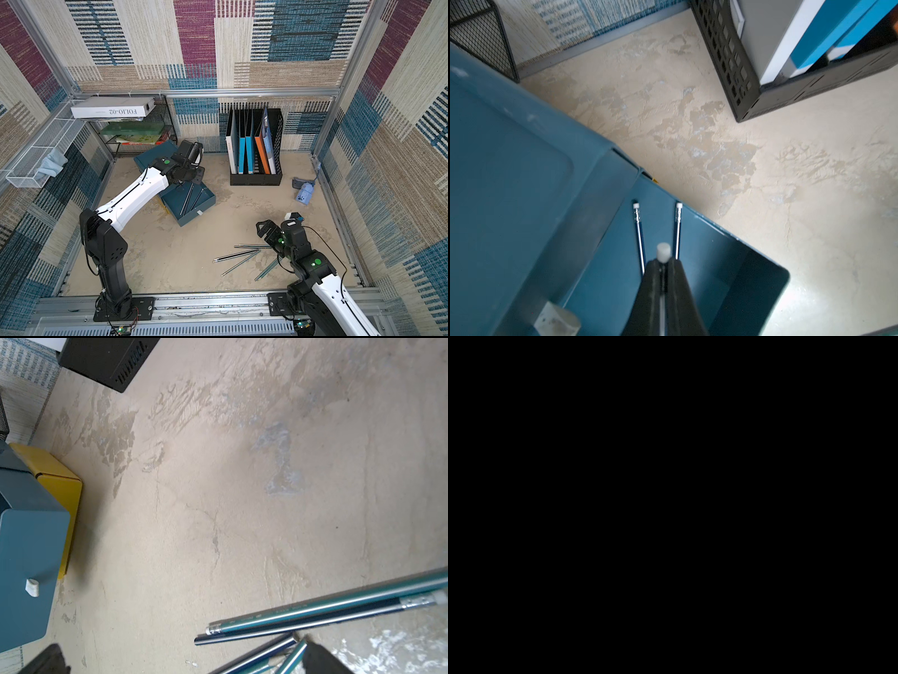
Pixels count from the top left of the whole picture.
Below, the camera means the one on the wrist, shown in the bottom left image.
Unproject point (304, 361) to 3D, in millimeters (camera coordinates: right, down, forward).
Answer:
(58, -101, 208)

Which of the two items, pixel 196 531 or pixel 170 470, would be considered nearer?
pixel 196 531

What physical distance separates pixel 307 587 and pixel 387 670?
60 mm

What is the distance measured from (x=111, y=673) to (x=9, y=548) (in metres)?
0.22

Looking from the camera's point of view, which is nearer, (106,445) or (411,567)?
(411,567)

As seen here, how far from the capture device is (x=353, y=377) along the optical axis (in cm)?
18.9

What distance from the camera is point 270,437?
21.8 centimetres

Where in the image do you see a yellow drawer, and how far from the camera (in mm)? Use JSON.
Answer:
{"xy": [55, 478], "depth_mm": 362}

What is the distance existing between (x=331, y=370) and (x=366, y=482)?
0.08 metres

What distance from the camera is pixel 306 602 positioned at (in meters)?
0.20

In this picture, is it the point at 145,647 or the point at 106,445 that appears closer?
the point at 145,647

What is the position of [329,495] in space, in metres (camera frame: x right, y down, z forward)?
(0.071, -0.006, 0.191)

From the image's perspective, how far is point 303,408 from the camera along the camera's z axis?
20.6cm

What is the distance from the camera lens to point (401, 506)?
169 mm

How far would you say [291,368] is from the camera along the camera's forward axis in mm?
213

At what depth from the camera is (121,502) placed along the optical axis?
1.109 ft

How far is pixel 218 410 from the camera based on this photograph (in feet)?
0.82

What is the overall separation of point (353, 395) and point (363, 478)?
2.08 inches
